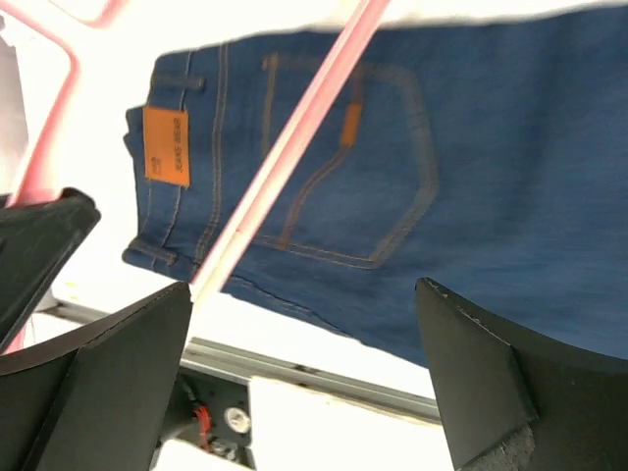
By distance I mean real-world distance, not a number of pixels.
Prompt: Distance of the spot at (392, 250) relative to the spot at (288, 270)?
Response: 9 cm.

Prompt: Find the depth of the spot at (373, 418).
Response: 34 cm.

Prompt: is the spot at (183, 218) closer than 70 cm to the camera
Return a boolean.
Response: True

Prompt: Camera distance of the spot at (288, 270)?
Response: 33 cm.

